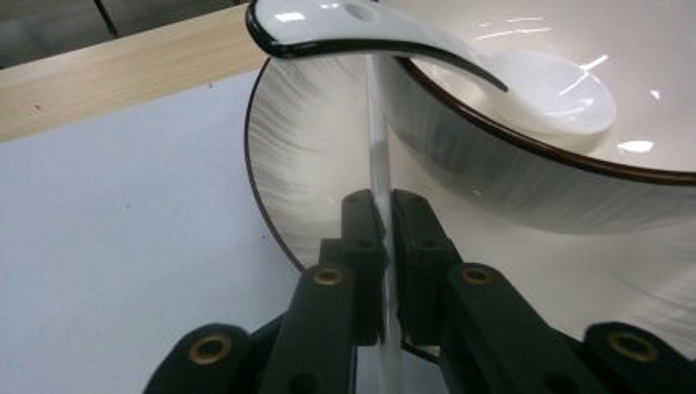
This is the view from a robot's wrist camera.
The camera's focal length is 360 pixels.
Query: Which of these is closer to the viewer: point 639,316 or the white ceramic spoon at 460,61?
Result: the white ceramic spoon at 460,61
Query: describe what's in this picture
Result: a dark gripper is holding a thin pale stick in front of some pale, dark-rimmed tableware with a white spoon resting in it, all on a white surface with a wooden strip behind.
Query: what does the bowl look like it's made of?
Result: it looks like glazed ceramic.
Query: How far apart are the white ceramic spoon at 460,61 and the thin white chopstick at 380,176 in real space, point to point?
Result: 39 millimeters
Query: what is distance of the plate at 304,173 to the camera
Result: 138 millimeters
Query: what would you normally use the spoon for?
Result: it's normally used for eating soup or other liquid food.
